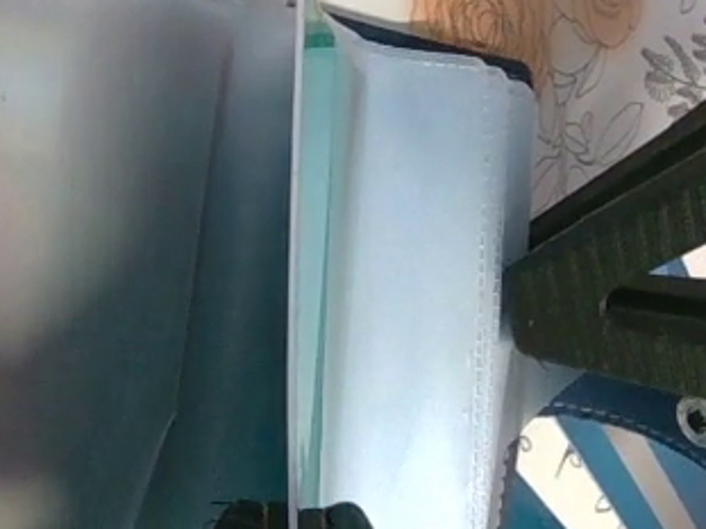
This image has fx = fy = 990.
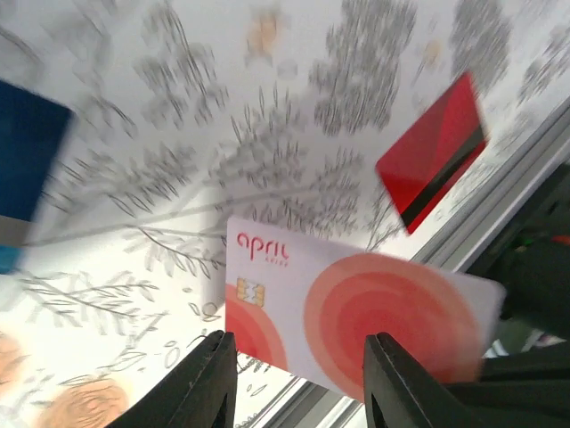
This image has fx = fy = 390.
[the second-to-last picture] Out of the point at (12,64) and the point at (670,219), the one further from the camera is the point at (670,219).
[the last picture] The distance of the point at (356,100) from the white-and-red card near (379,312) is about 0.10 m.
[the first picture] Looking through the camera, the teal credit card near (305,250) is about 0.12 m away.
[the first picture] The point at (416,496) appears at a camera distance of 0.15 m.
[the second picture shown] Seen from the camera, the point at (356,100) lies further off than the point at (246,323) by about 0.04 m.
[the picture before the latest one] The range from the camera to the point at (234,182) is 0.12 m.
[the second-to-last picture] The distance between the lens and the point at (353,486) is 0.14 m.
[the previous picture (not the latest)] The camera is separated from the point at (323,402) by 0.13 m.
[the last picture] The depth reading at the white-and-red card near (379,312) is 0.11 m.
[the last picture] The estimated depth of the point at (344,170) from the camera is 0.18 m.
